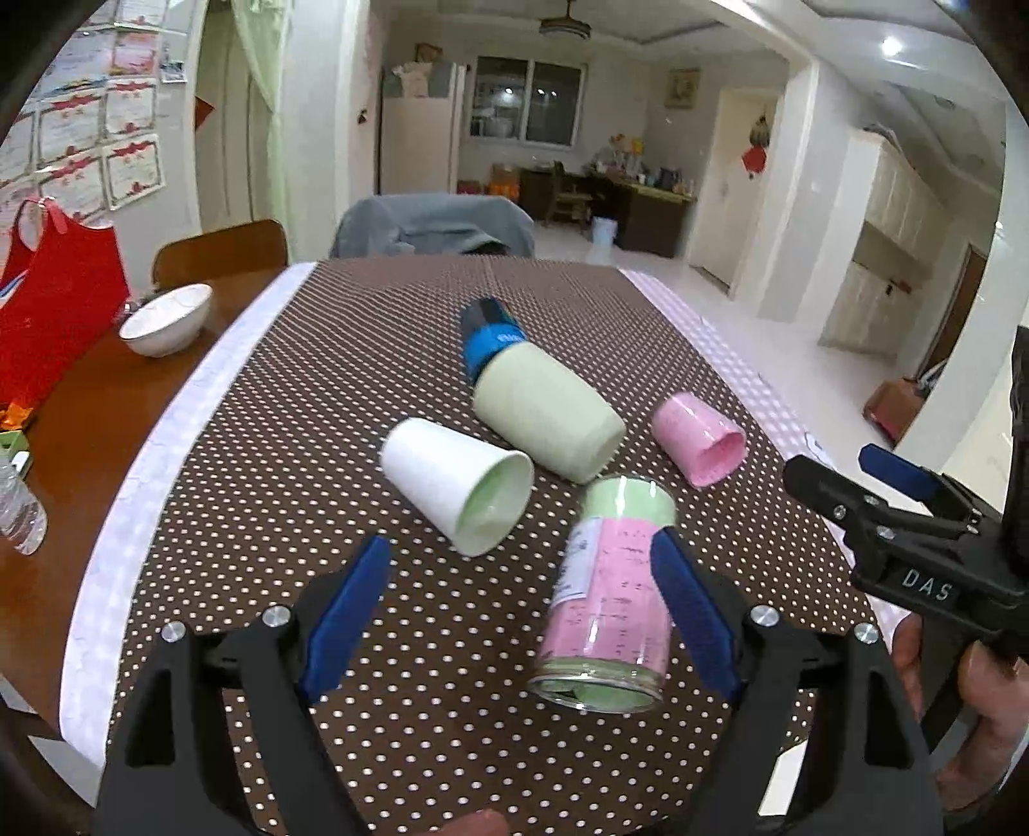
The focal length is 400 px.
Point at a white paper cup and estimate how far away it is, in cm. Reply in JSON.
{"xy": [460, 492], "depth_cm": 21.7}
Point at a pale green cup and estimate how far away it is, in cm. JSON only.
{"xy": [547, 418], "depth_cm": 28.2}
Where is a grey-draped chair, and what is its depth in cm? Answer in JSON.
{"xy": [435, 226], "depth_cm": 87.5}
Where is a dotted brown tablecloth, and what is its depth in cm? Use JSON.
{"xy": [335, 399], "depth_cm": 35.8}
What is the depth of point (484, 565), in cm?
24.9
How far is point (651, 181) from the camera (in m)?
3.477
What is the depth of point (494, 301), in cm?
40.8
